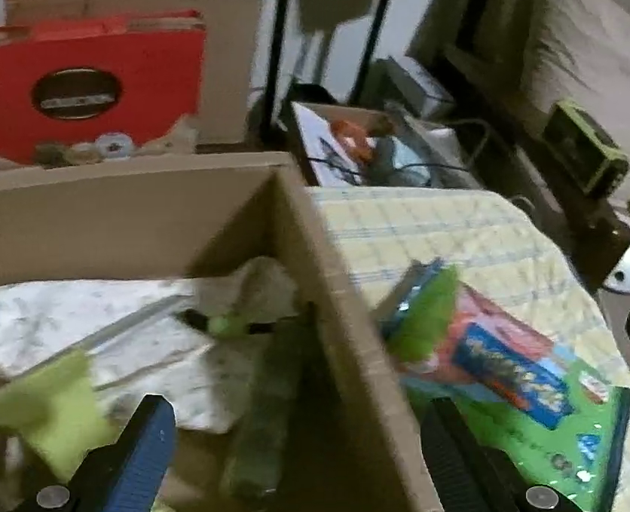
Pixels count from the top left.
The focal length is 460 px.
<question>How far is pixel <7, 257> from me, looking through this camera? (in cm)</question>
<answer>Depth: 24.7 cm.</answer>
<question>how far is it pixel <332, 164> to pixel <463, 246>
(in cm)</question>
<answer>roughly 33.2 cm</answer>
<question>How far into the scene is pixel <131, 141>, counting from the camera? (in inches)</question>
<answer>That's 22.9 in.</answer>
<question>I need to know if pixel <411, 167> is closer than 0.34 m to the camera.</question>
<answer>nope</answer>
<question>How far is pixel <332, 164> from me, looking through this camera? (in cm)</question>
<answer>70.0 cm from the camera.</answer>
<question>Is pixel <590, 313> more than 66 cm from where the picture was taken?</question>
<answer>nope</answer>
